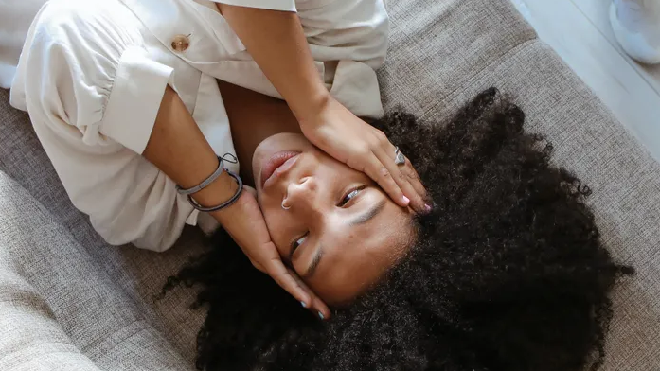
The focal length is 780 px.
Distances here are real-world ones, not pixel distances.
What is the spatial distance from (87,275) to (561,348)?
2.08 ft

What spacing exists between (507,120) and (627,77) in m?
0.58

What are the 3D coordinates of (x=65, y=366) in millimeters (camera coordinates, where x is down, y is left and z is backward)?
(204, 297, -924)

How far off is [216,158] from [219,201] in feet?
0.20

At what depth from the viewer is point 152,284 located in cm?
115

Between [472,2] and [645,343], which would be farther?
[472,2]

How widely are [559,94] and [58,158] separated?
2.38 feet

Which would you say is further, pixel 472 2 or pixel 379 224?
pixel 472 2

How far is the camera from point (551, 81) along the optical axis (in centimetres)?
116

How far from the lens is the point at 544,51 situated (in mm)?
1196

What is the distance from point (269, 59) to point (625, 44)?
0.82 meters

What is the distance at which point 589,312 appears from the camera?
39.2 inches

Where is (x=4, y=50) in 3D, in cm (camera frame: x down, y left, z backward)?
(-21, 49, -121)

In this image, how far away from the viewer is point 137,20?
3.72ft

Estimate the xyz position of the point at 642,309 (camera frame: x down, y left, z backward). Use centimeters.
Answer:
(17, -42, -103)

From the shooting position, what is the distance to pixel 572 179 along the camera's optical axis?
1.04 m

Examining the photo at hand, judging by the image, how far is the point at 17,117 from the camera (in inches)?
47.9

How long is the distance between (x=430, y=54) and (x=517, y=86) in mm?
145

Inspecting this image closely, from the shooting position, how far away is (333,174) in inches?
41.0

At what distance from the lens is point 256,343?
1.08m
